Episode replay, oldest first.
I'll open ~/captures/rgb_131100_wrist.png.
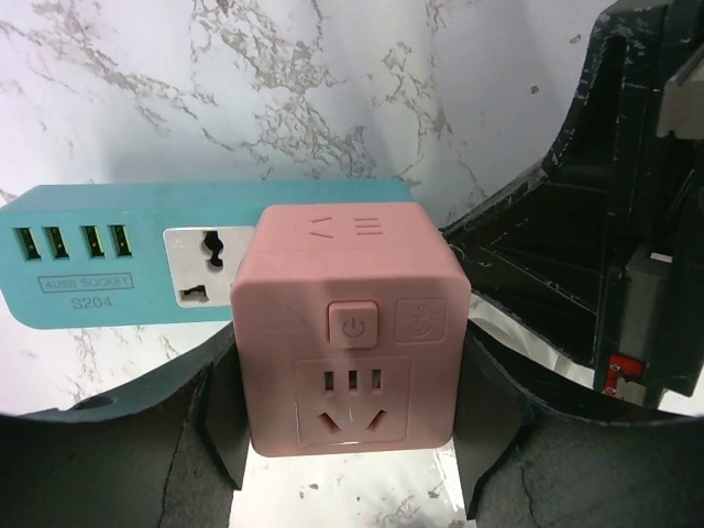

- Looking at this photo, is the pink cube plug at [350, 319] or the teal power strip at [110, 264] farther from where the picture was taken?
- the teal power strip
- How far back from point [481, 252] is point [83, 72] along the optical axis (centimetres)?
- ~4.2 centimetres
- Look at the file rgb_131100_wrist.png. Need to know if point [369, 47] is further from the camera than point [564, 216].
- yes
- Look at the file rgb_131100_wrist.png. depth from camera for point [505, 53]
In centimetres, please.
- ~17.2 centimetres
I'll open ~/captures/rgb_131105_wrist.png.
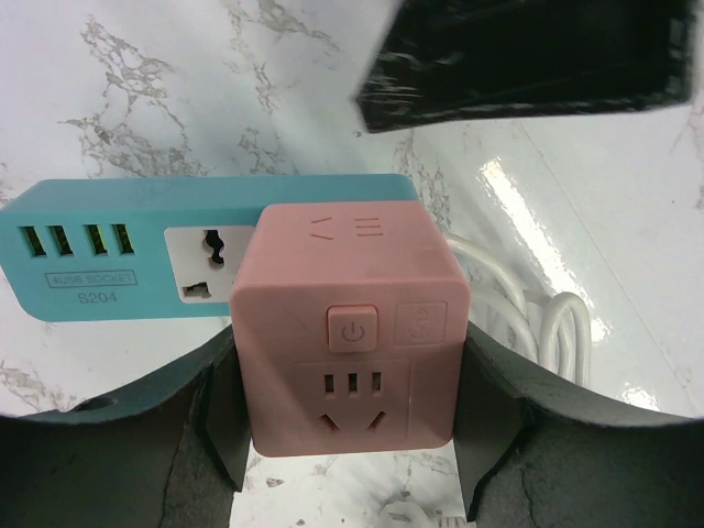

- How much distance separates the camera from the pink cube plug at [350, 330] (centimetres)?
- ~10.5 centimetres
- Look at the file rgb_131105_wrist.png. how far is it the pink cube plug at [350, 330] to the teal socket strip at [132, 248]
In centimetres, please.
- ~9.6 centimetres
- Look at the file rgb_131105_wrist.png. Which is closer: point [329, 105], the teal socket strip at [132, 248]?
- the teal socket strip at [132, 248]
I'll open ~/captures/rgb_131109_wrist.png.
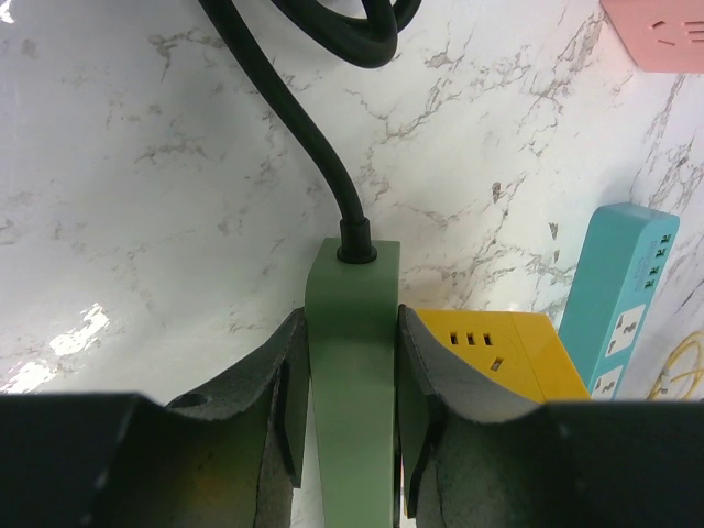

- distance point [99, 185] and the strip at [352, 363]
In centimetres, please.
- ~9.1 centimetres
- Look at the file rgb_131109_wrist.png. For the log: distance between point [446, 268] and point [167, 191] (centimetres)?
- ~13.2 centimetres
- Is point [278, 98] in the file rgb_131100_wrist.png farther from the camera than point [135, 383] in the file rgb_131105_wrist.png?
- yes
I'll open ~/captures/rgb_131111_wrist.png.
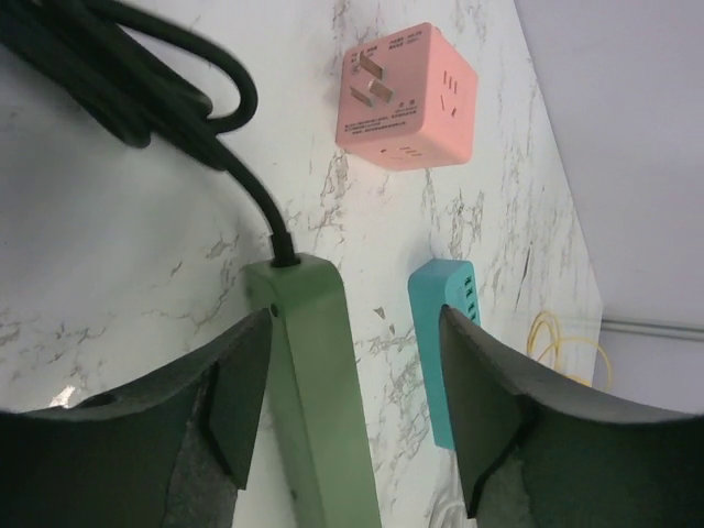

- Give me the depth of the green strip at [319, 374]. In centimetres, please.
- ~16.7 centimetres
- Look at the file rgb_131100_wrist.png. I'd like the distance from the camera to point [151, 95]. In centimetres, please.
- ~20.0 centimetres
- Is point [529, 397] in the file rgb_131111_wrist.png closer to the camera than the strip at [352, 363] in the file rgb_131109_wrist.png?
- yes
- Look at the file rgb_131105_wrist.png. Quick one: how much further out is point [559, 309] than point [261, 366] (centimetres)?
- ~12.0 centimetres
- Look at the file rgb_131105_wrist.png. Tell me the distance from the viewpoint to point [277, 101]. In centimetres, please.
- ~22.2 centimetres
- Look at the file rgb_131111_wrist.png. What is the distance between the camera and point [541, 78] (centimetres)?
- ~53.8 centimetres
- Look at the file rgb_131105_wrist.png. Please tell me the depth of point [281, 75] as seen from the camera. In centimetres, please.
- ~22.0 centimetres
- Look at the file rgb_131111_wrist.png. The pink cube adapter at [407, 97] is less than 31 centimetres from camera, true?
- yes
